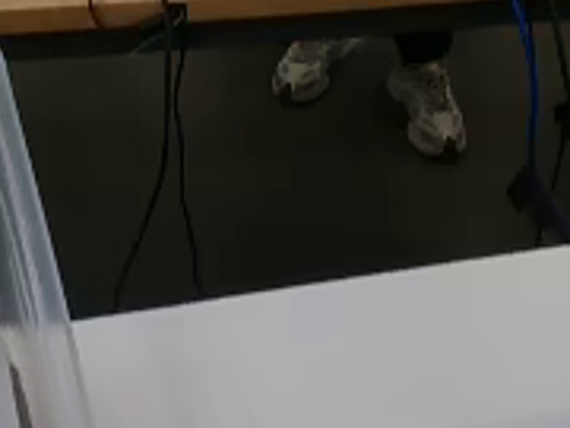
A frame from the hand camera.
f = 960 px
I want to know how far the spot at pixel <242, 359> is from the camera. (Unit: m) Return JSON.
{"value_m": 0.57}
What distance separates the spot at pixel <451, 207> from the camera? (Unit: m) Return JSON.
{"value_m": 1.90}
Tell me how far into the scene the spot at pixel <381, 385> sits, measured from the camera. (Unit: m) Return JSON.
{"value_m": 0.56}
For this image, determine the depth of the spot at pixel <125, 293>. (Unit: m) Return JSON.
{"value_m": 1.73}
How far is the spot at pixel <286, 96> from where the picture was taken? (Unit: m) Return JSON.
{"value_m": 2.12}
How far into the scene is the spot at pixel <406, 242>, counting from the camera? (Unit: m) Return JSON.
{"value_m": 1.83}
